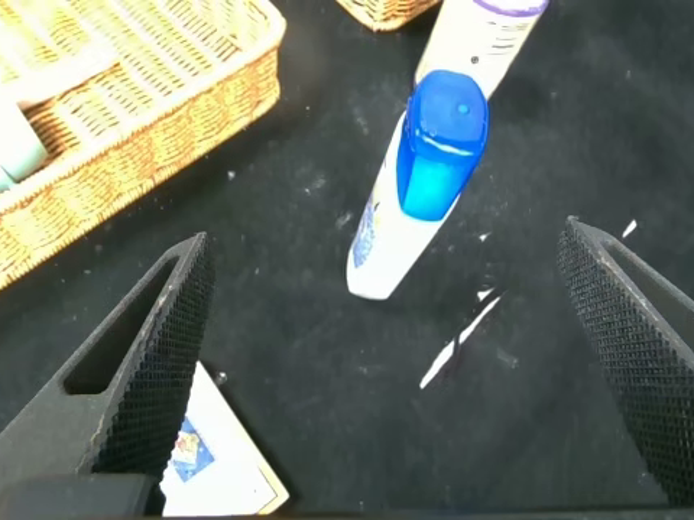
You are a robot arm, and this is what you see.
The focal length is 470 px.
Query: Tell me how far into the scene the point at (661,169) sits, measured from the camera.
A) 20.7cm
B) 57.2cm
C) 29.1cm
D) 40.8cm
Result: D)
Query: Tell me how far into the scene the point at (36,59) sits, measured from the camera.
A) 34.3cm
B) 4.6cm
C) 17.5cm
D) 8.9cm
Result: A)
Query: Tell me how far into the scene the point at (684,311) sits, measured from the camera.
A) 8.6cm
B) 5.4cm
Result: A)
